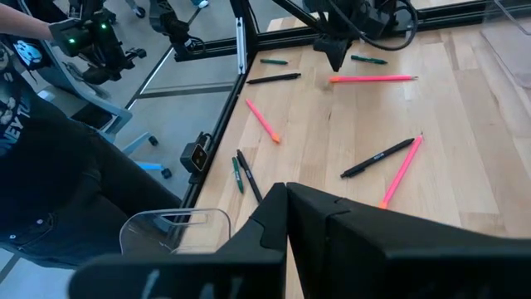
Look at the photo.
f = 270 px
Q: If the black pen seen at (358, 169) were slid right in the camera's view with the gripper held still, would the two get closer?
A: no
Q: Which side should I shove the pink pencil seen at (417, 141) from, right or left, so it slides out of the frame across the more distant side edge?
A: right
